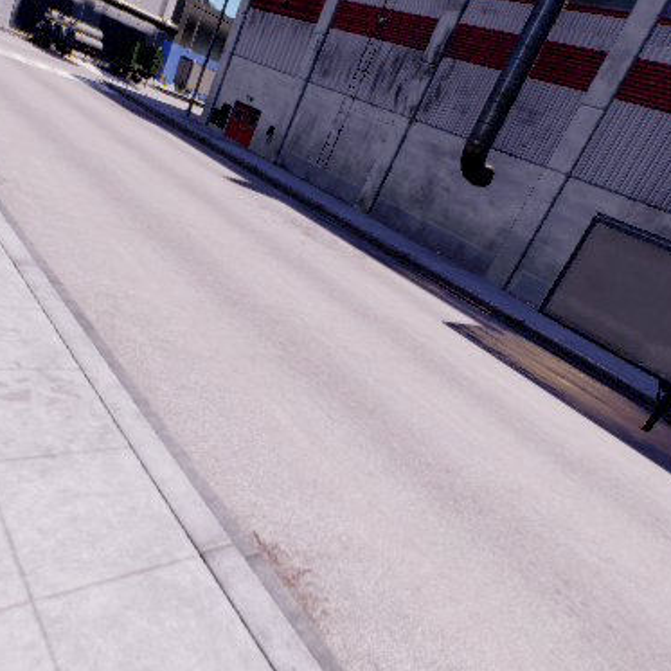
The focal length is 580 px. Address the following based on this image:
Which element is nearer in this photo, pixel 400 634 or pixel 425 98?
pixel 400 634

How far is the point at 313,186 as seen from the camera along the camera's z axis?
101 feet

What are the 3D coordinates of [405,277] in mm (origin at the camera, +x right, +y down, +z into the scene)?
(2194, -1928, 19244)

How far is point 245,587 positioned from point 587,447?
9.01 meters

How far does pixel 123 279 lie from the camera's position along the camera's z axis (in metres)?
8.94

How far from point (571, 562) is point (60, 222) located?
9537 millimetres

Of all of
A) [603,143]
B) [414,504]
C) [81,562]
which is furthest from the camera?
[603,143]

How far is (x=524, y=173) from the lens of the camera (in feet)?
78.9

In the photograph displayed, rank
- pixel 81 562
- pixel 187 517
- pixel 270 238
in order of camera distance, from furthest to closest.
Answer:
pixel 270 238 → pixel 187 517 → pixel 81 562

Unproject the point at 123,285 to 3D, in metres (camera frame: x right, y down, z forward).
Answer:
(-3.39, -0.80, 8.76)

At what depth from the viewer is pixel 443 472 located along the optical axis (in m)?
7.97

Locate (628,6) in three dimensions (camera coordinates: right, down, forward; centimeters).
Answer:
(1057, -1208, 2185)

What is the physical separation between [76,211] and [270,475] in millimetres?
7757

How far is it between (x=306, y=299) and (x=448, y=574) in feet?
23.7

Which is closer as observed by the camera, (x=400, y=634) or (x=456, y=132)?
(x=400, y=634)

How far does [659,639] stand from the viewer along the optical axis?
267 inches

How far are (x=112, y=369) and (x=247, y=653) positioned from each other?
3626mm

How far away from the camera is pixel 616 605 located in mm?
6982

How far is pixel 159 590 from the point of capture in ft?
12.7

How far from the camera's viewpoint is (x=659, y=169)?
2108cm

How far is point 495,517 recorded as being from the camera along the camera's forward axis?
753 cm

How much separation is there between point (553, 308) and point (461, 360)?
13.2ft

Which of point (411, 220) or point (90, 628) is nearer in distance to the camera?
point (90, 628)
